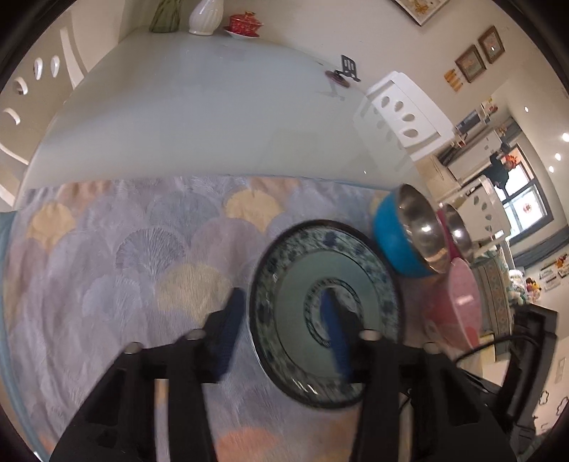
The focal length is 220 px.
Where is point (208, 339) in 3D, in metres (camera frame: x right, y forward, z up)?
(-0.030, 0.078, -0.041)

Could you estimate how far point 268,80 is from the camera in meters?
0.348

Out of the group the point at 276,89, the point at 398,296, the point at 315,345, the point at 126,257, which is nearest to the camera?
the point at 126,257

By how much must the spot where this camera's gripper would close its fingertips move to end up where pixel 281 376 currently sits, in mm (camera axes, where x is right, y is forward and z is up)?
(0, 2, -64)

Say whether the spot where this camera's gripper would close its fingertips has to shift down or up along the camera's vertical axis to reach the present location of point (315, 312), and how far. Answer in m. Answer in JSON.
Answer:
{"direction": "down", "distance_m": 0.031}

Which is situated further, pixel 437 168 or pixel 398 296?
pixel 437 168

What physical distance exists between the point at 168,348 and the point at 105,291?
0.089 meters

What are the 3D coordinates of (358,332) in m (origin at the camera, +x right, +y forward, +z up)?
(0.032, 0.083, -0.041)

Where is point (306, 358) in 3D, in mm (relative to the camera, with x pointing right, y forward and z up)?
(20, 157, -98)

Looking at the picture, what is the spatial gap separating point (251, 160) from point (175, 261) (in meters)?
0.136

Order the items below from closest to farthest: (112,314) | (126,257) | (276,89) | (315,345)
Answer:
(112,314) < (126,257) < (315,345) < (276,89)

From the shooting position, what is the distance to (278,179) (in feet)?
0.741

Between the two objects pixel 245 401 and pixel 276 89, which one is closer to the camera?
pixel 245 401

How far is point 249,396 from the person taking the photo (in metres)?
0.128

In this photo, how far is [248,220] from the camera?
0.625 feet

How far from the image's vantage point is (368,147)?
382 mm

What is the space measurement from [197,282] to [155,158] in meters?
0.129

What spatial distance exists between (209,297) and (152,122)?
208 mm

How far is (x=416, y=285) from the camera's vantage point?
0.267 metres

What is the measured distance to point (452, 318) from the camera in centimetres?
18.5

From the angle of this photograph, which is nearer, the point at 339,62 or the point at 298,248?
the point at 298,248

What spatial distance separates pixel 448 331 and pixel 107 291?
34.3cm

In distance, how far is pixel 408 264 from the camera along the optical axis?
207mm

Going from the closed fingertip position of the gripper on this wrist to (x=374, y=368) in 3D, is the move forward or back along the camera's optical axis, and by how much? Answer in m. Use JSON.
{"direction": "back", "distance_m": 0.071}

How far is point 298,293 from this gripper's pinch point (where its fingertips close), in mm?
53

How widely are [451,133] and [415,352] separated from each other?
27.56 inches

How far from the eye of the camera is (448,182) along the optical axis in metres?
3.438
